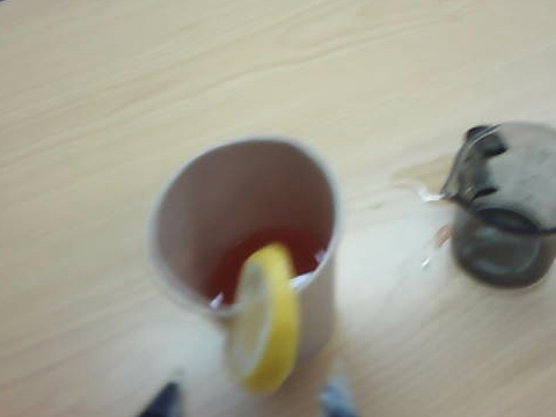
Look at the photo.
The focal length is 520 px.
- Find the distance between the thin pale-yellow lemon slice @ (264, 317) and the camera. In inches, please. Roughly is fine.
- Approximately 6 inches.
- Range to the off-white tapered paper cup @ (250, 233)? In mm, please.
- Close to 253 millimetres.
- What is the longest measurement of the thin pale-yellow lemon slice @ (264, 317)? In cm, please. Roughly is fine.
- It comes to about 5 centimetres.
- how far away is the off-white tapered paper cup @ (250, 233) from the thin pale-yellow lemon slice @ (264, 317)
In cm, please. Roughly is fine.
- Approximately 10 centimetres.
